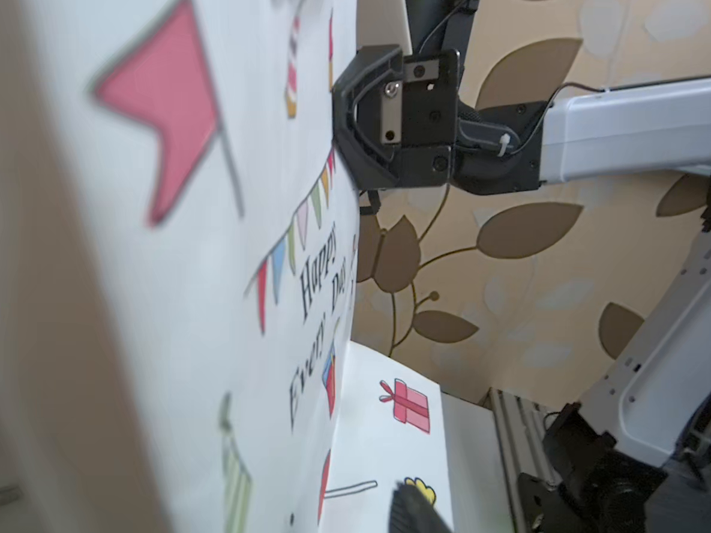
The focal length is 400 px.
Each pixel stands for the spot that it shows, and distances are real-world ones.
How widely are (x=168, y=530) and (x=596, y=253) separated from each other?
75.5cm

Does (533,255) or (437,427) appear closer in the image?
(437,427)

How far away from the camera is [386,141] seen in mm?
229

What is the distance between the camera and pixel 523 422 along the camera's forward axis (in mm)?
692

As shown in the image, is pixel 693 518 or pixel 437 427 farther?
pixel 693 518

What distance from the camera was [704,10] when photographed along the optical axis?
611 mm

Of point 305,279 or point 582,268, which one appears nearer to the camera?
point 305,279

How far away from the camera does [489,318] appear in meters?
0.752

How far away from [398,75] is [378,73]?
1.9cm

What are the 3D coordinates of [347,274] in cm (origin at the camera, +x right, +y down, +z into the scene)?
(-0.6, 0.4, 22.2)

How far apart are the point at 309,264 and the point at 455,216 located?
622mm

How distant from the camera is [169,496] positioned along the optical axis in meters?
0.058

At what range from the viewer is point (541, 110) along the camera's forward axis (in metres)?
0.317

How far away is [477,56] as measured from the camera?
2.169 ft

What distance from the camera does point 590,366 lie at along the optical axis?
74.0 centimetres

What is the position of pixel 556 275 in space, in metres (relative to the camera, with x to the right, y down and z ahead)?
(0.315, 0.015, 0.718)

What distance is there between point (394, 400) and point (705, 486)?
638 mm

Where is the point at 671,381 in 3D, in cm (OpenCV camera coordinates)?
(25.9, 9.1, 38.8)

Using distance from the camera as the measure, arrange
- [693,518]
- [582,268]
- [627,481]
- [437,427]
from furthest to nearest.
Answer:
[582,268] → [693,518] → [627,481] → [437,427]

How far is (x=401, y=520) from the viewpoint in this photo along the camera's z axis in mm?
87

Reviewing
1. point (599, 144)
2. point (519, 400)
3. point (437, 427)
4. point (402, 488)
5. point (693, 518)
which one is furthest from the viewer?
point (519, 400)

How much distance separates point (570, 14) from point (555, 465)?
0.559 m

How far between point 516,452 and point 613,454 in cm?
22.9
